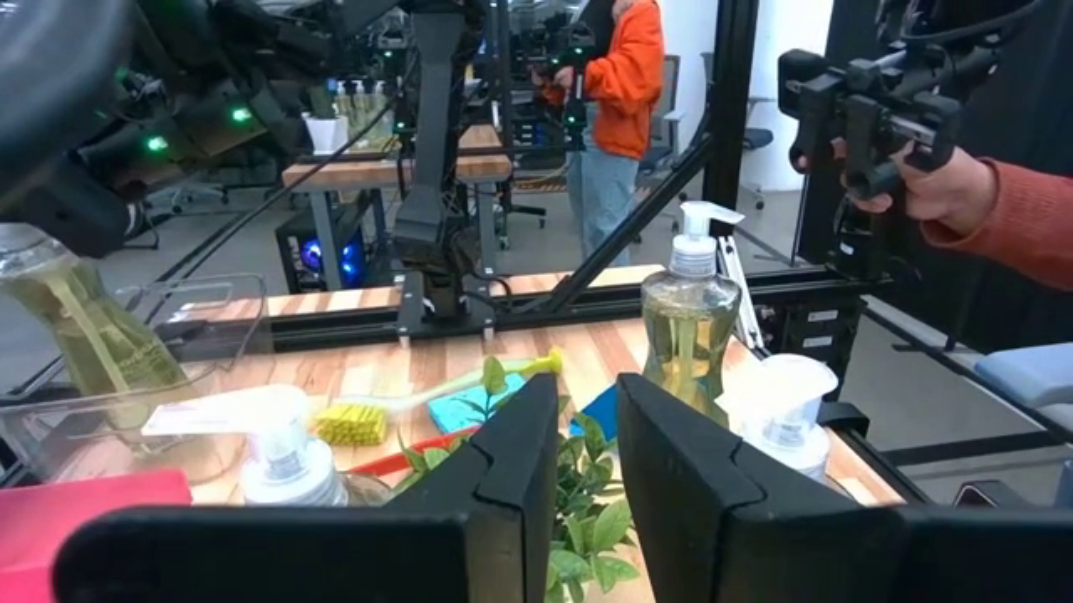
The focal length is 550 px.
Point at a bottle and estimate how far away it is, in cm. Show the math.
Location: (691, 298)
Opposite edges: (642, 306), (737, 316)
Size in pixels = sqrt((737 - 642)^2 + (316 - 306)^2) = 96 px
Real size: about 6.2 cm
Depth = focal length * real size / size in pixels = 550 * 6.2 / 96 = 35.5 cm
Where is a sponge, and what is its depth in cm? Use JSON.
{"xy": [347, 424], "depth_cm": 52.2}
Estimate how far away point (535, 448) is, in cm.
7.2
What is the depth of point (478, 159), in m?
1.885
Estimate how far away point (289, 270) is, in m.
2.484
